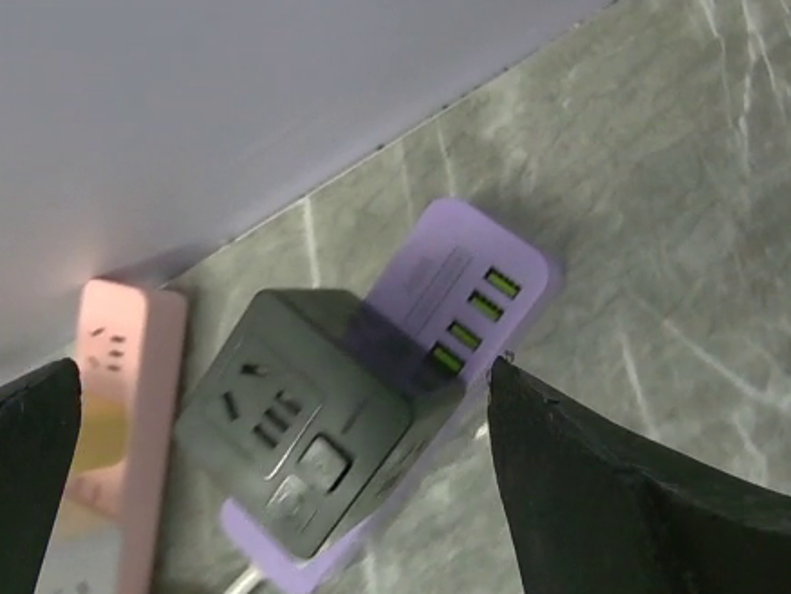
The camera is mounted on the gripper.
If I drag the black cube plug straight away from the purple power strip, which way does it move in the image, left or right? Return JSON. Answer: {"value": "left"}
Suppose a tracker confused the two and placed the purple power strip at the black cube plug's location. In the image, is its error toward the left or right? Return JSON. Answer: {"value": "left"}
